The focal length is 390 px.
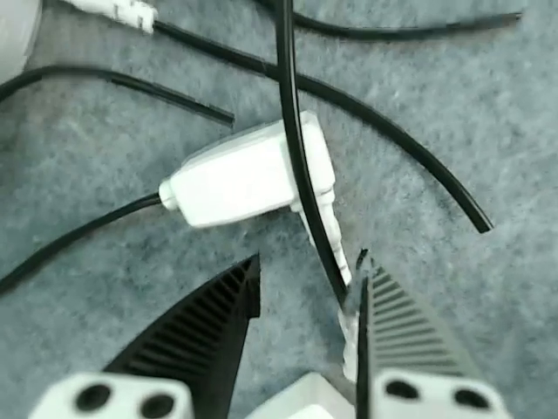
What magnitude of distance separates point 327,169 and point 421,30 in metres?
0.06

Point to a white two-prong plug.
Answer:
[334, 239]

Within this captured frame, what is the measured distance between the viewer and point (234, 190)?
0.351 ft

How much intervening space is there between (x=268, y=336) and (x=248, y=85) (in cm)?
10.0

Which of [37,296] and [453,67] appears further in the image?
[37,296]

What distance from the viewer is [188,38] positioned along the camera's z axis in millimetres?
125

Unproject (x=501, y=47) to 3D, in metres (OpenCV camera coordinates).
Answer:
(0.072, -0.052, 0.127)

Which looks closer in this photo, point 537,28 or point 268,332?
point 537,28

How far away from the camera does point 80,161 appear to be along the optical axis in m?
0.14

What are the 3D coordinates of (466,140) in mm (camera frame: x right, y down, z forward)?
(65, -24, 136)

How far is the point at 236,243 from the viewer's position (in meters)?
0.15

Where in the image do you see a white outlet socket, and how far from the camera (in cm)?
(245, 175), 10.5 cm

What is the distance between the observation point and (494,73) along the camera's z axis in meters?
0.13

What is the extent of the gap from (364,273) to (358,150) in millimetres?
45

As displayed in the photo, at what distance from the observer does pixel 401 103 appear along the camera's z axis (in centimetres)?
13.3

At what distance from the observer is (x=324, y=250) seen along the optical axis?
11.5 centimetres

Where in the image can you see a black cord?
[293,131]

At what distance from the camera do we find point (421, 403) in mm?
71

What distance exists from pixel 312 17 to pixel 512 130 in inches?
3.03
